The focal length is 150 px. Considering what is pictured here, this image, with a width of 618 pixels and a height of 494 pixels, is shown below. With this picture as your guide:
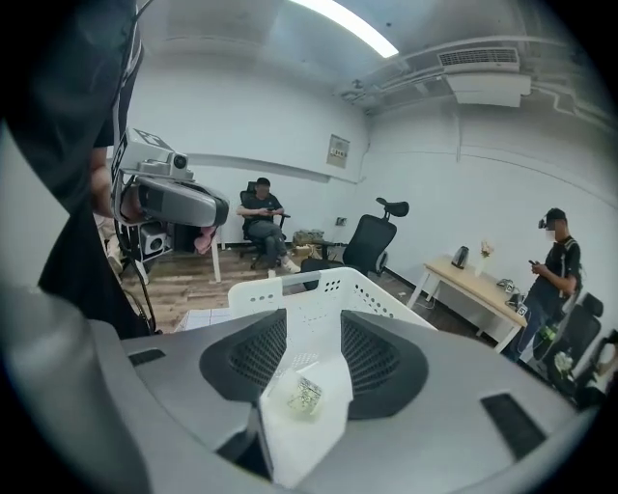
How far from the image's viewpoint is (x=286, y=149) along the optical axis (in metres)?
2.080

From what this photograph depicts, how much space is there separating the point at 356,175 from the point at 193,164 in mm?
2945

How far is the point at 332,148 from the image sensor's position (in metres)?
2.403

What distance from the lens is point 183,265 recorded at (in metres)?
1.652

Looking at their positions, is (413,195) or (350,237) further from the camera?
(350,237)

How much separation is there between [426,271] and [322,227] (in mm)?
2170

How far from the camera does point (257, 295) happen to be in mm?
224

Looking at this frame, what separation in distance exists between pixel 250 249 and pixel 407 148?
3.192 m

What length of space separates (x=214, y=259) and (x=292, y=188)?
166.3 cm

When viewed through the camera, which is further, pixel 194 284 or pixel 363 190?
pixel 363 190

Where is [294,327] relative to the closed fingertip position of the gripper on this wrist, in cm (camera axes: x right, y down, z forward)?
(-2.8, 12.7, 18.1)

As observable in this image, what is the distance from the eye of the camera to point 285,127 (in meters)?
1.929

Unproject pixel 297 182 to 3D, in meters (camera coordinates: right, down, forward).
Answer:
(-0.235, -1.064, 2.426)

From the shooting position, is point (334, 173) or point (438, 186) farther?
point (334, 173)

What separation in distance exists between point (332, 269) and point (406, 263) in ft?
7.886

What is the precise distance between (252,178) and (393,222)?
2.446 m

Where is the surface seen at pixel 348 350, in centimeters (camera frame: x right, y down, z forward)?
(2.8, 8.3, 9.7)

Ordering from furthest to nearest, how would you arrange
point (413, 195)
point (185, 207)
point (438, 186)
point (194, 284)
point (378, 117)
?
point (378, 117), point (413, 195), point (438, 186), point (194, 284), point (185, 207)

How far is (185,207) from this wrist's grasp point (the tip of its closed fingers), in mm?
128

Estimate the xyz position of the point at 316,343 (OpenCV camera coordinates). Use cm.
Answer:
(1.2, 25.3, 32.7)

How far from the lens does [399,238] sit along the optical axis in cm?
225.6

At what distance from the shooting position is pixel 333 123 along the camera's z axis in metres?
2.203

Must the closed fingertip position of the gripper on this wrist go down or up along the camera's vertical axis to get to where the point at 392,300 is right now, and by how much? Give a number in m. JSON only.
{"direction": "down", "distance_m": 0.056}

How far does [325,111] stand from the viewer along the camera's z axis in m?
2.053

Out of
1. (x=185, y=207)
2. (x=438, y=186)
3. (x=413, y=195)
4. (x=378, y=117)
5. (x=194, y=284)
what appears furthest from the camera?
(x=378, y=117)

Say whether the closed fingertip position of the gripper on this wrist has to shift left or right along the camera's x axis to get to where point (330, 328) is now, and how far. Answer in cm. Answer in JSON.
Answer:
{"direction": "right", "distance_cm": 5.6}

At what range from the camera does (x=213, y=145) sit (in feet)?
5.254
